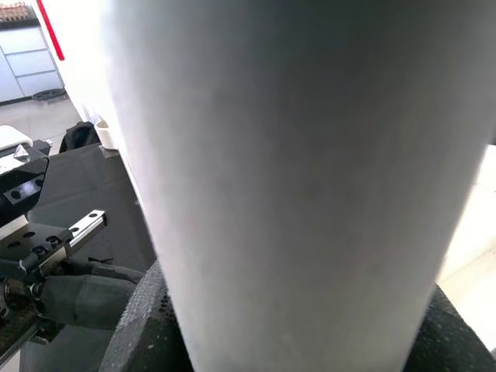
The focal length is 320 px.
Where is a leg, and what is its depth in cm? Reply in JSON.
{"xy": [294, 154], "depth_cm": 4.6}
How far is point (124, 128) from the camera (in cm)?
5.0
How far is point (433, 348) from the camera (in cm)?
6.2
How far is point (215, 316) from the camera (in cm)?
5.9
